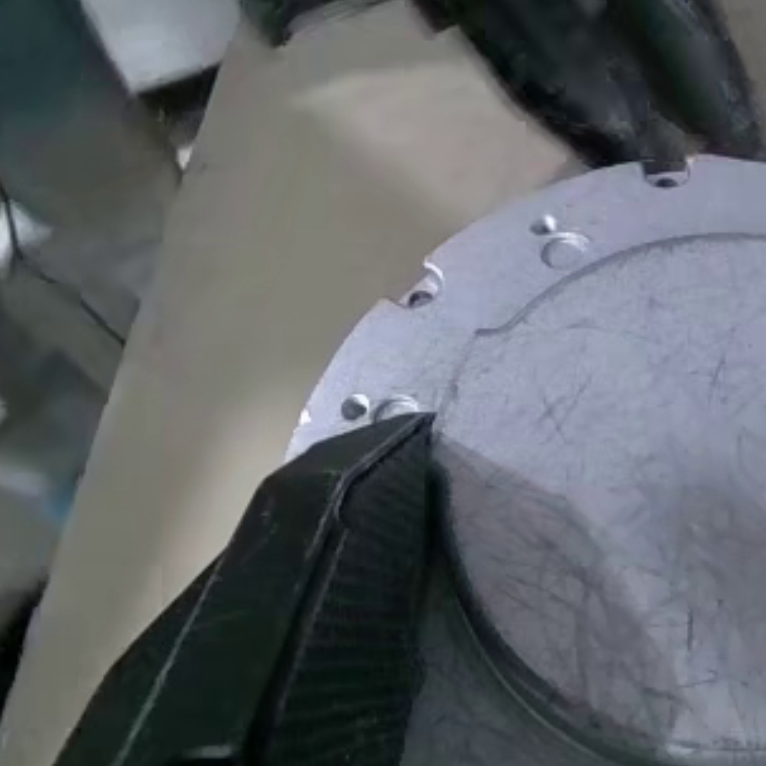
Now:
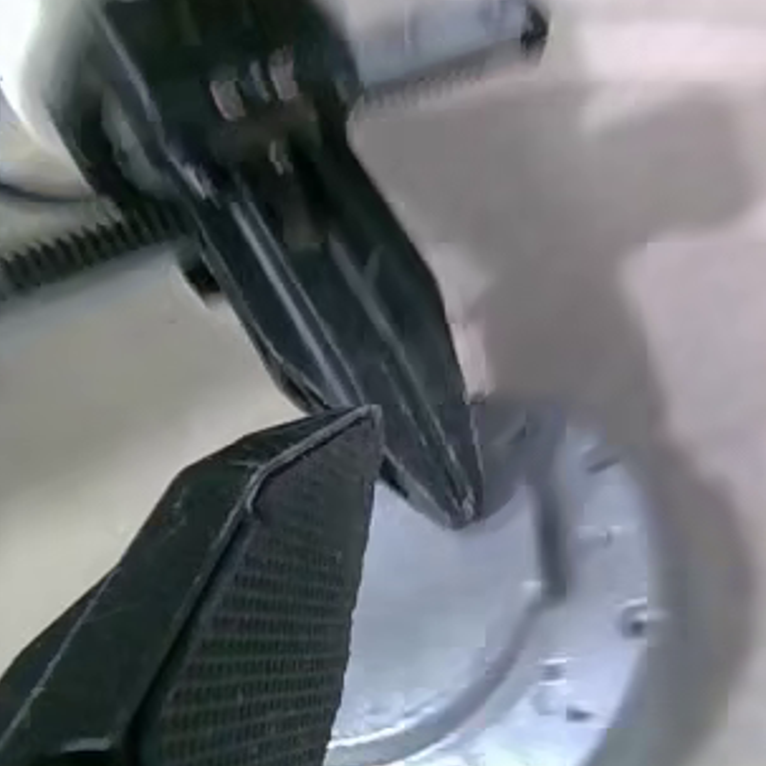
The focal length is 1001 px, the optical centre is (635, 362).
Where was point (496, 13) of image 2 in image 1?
moved
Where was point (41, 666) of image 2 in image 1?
on the gripper
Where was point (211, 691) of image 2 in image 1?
on the gripper
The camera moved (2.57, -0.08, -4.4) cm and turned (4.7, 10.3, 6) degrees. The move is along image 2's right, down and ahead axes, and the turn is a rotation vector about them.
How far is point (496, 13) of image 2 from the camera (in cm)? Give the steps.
Same point in image 1: it moved, so can't triangulate
Depth ≈ 17.5 cm
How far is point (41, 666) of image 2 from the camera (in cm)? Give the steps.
Same point in image 1: it moves with the camera, so can't triangulate
Depth ≈ 6.1 cm
